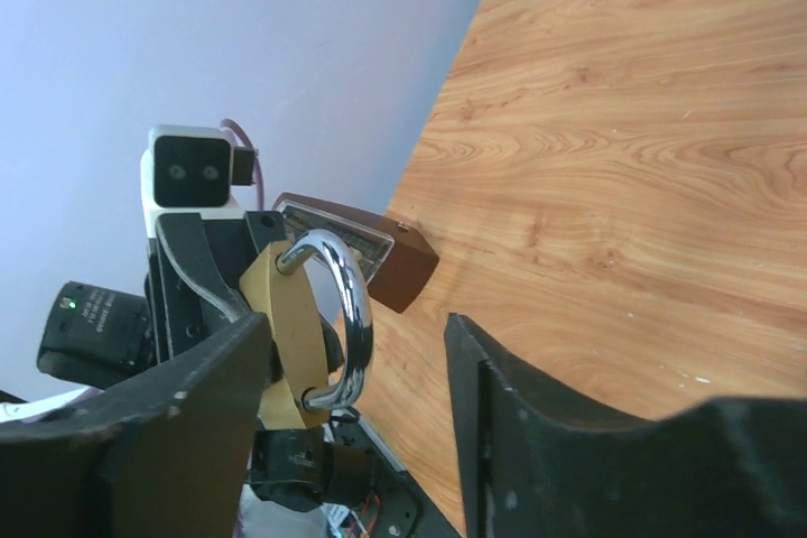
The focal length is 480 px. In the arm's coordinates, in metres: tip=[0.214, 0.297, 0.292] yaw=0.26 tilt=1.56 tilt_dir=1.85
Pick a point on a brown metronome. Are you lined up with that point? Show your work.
Brown metronome: at (397, 257)
Spot straight below the gripper: (746, 475)
Offset right in the picture ≈ -0.238 m
Offset up in the picture ≈ 0.297 m
Picture right, in the arm's axes = (cos(yaw), sin(yaw)) = (cos(0.26), sin(0.26)) = (0.966, 0.257)
Picture up, in the arm's axes = (-sin(yaw), cos(yaw)) = (-0.257, 0.966)
Move = offset right · picture right + offset up · picture up = -0.238 · (0.966, 0.257) + 0.297 · (-0.257, 0.966) = (-0.306, 0.226) m
Goal = tip + move = (0.214, 0.297) + (-0.306, 0.226) = (-0.092, 0.523) m
Length of the move = √((-0.306)² + 0.226²) = 0.380 m
Lined up (within 0.02 m)? 0.380 ≥ 0.02, so no
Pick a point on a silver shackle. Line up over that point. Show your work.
Silver shackle: at (334, 397)
Spot straight below the gripper: (746, 475)
Offset right in the picture ≈ -0.021 m
Offset up in the picture ≈ -0.014 m, after correcting for the viewing angle (in raw pixels, the point is above the landing spot)
Picture right, in the arm's axes = (cos(yaw), sin(yaw)) = (cos(0.26), sin(0.26)) = (0.966, 0.257)
Picture up, in the arm's axes = (-sin(yaw), cos(yaw)) = (-0.257, 0.966)
Move = offset right · picture right + offset up · picture up = -0.021 · (0.966, 0.257) + (-0.014) · (-0.257, 0.966) = (-0.017, -0.019) m
Goal = tip + move = (0.214, 0.297) + (-0.017, -0.019) = (0.197, 0.278) m
Length of the move = √((-0.017)² + (-0.019)²) = 0.025 m
Lined up to begin with (within 0.02 m)? 0.025 ≥ 0.02, so no
